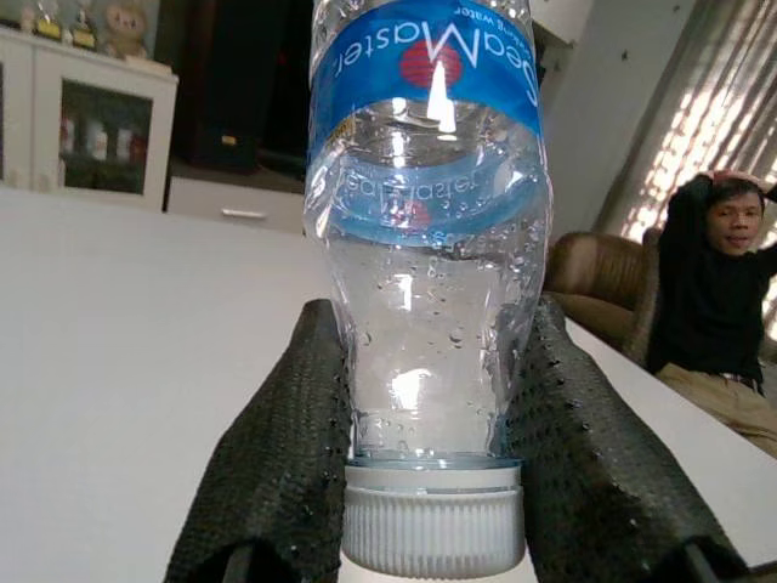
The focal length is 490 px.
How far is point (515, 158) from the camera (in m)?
0.091
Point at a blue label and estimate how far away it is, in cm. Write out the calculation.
Pixel: (386, 54)
Opposite edges: (312, 84), (533, 60)
Size in pixels = √((533 − 312)² + (84 − 60)²) = 222 px
Actual size ≈ 4.6 cm
Distance = focal length × actual size / size in pixels = 490 × 4.6 / 222 = 10.2 cm
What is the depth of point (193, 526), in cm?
6.0
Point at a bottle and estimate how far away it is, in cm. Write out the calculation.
Pixel: (457, 115)
Opposite edges: (333, 289), (539, 289)
Size in pixels = 539 − 333 = 206 px
Actual size ≈ 3.8 cm
Distance = focal length × actual size / size in pixels = 490 × 3.8 / 206 = 9.0 cm
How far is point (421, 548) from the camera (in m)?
0.067
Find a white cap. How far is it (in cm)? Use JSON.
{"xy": [425, 522], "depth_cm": 6.7}
